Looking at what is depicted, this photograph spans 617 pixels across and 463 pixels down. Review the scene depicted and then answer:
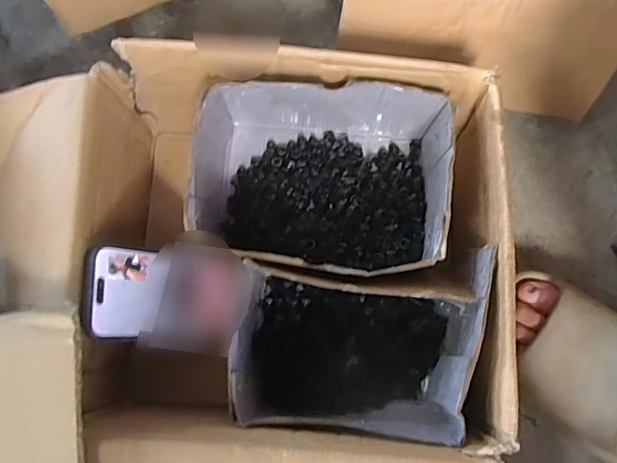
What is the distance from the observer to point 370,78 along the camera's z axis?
423mm

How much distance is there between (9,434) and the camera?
0.325 m

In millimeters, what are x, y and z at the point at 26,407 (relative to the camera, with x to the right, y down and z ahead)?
(-180, 112, 325)

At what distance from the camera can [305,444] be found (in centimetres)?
35.1

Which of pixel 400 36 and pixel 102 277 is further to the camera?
pixel 400 36

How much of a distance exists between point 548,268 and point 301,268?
27.0 centimetres

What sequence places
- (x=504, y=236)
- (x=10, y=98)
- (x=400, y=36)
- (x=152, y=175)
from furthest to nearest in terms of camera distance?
1. (x=152, y=175)
2. (x=400, y=36)
3. (x=10, y=98)
4. (x=504, y=236)

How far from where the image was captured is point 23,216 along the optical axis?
404mm

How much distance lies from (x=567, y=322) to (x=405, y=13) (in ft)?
0.990

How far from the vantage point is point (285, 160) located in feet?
1.635

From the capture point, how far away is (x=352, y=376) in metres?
0.468

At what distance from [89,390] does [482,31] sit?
0.445m

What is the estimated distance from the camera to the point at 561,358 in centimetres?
42.8

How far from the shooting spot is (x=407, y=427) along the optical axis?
1.301 feet

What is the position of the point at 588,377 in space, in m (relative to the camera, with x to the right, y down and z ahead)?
(0.228, 0.119, 0.417)

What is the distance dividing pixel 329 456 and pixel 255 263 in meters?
0.150

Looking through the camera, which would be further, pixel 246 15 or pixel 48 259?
pixel 246 15

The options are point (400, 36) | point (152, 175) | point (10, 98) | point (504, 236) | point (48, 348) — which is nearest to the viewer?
point (48, 348)

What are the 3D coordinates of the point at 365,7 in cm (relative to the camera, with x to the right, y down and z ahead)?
(5.0, -19.7, 44.8)

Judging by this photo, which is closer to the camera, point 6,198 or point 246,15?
point 6,198

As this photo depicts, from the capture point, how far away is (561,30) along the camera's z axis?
44.5 centimetres

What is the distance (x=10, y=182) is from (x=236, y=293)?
0.207 metres

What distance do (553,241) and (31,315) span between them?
469 mm
